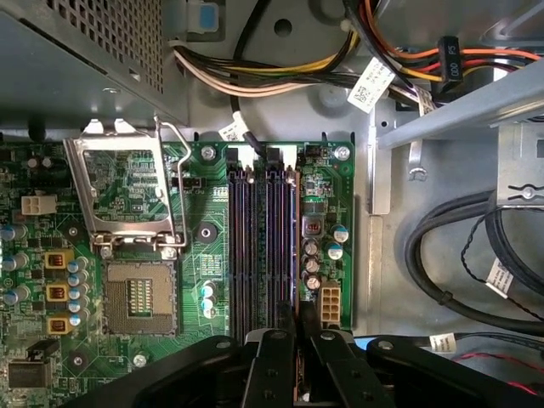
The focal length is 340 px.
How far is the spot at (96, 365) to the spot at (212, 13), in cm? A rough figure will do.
Around 21cm, point to point.
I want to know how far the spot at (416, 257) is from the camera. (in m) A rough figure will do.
Estimated at 0.19m.
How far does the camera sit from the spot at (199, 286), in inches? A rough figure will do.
Somewhere near 7in.
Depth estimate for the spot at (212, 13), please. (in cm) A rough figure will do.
Around 19cm.
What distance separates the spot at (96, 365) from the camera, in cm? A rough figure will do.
About 19cm from the camera.
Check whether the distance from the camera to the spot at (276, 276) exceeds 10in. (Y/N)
N
